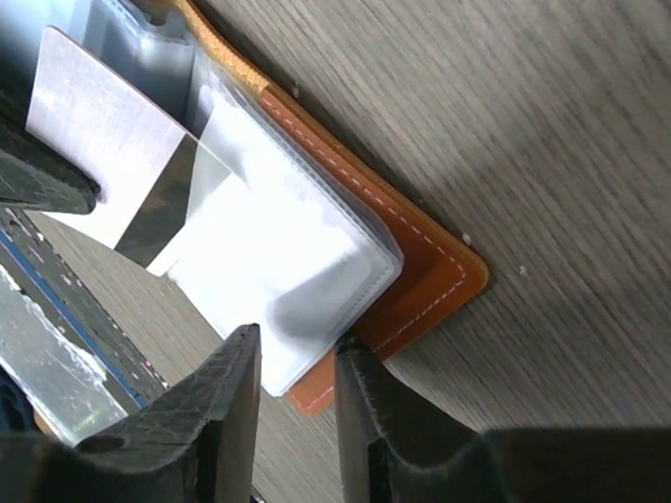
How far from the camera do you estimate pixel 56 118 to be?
0.140 m

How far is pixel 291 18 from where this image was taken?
0.104 m

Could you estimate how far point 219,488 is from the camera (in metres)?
0.082

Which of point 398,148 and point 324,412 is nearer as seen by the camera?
point 398,148

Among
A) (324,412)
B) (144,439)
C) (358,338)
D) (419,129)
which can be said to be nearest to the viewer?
(144,439)

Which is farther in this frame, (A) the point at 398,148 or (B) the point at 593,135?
(A) the point at 398,148

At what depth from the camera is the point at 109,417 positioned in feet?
1.397

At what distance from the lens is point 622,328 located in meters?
0.097

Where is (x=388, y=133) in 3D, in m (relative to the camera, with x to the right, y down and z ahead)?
(0.010, -0.022, 0.105)

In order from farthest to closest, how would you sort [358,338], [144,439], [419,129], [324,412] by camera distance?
[324,412], [358,338], [419,129], [144,439]

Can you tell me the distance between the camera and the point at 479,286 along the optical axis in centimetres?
10.8

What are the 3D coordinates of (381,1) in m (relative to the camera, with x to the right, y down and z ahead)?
(0.007, -0.040, 0.091)

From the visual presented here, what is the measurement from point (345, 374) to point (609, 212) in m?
0.055

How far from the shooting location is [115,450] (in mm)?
38

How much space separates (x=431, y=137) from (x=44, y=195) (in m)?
0.113

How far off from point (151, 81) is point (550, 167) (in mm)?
85

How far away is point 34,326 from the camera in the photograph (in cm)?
41.3

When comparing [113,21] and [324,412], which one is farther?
[324,412]

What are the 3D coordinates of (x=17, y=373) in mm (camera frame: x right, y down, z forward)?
(-373, 143, 633)

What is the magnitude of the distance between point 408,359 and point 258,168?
61 mm

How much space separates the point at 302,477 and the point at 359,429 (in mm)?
171

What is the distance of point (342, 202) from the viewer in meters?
0.110
